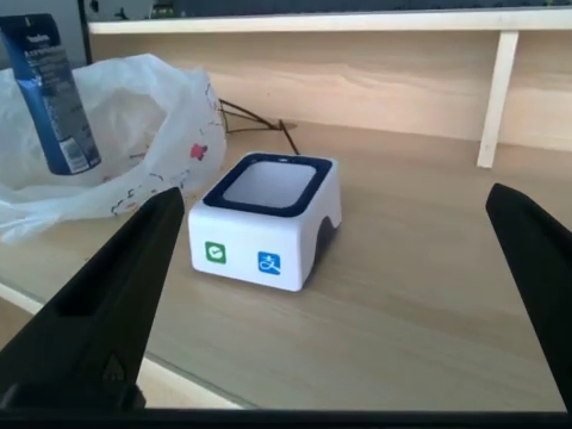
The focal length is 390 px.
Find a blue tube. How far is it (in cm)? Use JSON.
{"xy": [29, 31], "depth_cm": 39.5}
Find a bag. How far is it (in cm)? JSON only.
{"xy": [150, 101], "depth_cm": 56.9}
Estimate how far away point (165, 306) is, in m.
0.290
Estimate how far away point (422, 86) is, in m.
0.599
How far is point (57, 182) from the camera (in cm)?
45.9
